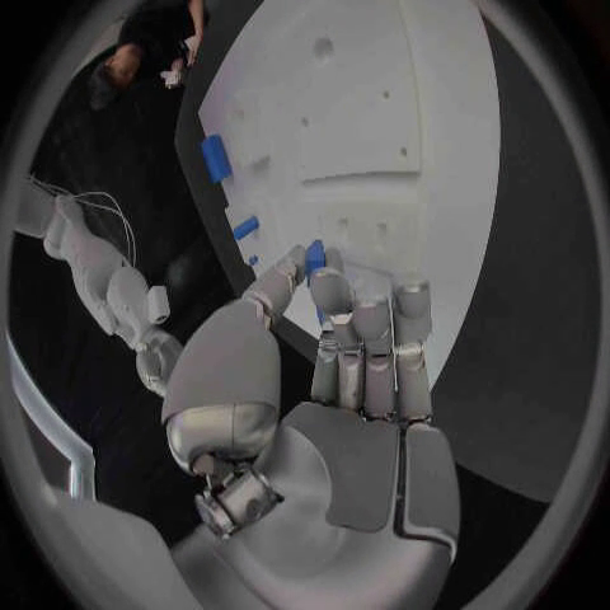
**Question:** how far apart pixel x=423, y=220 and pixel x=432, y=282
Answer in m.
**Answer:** About 0.043 m

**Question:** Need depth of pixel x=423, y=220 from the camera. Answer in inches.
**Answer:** About 4.0 in

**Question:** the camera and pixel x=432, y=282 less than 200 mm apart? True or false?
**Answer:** True

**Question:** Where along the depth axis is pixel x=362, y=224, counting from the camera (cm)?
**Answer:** About 13.1 cm

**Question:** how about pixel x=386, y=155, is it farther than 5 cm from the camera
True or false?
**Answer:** True

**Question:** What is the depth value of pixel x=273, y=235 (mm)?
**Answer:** About 234 mm

